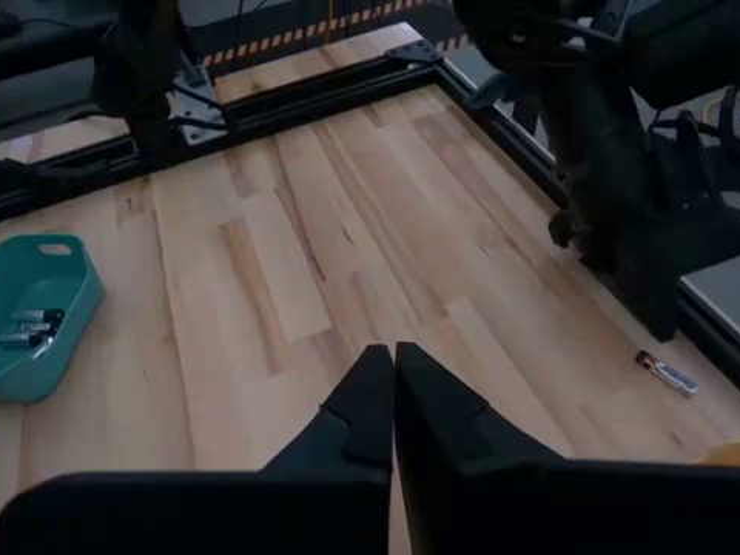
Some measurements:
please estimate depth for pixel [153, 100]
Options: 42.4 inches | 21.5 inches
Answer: 21.5 inches
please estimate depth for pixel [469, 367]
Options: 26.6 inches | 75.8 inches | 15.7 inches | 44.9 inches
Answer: 15.7 inches
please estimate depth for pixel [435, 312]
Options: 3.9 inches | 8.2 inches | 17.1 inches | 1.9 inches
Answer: 17.1 inches
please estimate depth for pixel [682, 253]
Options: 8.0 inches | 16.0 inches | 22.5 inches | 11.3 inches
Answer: 11.3 inches
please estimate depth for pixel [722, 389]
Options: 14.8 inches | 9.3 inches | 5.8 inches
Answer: 14.8 inches
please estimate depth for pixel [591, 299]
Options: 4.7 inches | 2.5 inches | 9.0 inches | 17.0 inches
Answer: 17.0 inches
